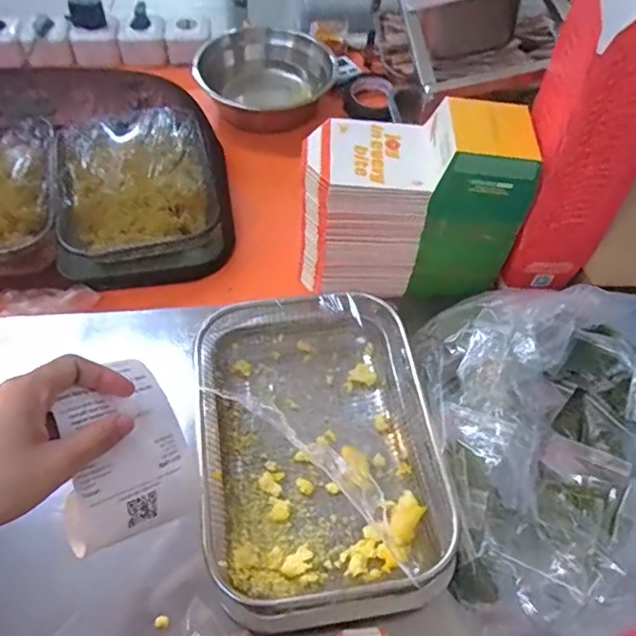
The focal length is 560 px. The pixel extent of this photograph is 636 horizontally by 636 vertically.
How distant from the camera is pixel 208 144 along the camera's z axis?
895 millimetres

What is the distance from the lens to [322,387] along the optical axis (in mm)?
599

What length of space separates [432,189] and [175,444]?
384 mm

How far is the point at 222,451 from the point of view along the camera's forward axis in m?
0.530

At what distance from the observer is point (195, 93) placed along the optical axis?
3.261ft

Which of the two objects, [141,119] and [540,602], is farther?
[141,119]

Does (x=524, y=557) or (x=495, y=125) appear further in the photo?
(x=495, y=125)

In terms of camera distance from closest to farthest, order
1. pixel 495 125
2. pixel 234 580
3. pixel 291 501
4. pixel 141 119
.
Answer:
pixel 234 580 < pixel 291 501 < pixel 495 125 < pixel 141 119

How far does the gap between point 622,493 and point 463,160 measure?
350 millimetres

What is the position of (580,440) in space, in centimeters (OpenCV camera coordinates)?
(25.8, 12.1, 55.2)

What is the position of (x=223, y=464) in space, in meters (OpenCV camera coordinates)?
(-0.089, 0.139, 0.523)

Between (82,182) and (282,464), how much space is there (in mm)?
502

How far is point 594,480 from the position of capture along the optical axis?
1.701 feet

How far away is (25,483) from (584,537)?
44.1cm

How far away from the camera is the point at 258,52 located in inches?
39.04

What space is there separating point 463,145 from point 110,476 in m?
0.446

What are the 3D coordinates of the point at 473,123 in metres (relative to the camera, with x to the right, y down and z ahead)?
(0.162, -0.201, 0.597)

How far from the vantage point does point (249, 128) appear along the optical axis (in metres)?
0.970

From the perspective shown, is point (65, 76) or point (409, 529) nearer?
point (409, 529)

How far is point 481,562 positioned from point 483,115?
0.443m

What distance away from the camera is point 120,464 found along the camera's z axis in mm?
336

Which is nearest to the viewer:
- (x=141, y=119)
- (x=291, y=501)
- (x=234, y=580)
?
(x=234, y=580)

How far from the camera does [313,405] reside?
590 mm
